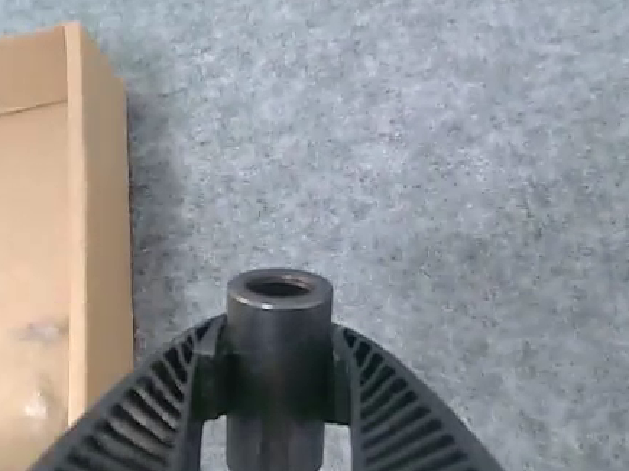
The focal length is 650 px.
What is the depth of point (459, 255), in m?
0.220
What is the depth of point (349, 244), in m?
0.230
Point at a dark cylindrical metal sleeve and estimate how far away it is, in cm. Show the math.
Position in the image: (276, 331)
Endpoints: (233, 377), (327, 377)
Size in the image = 327 − 233 = 94 px
Real size ≈ 1.6 cm
Distance from the camera = focal length × real size / size in the image = 650 × 1.6 / 94 = 11.1 cm
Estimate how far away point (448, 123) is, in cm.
24.8
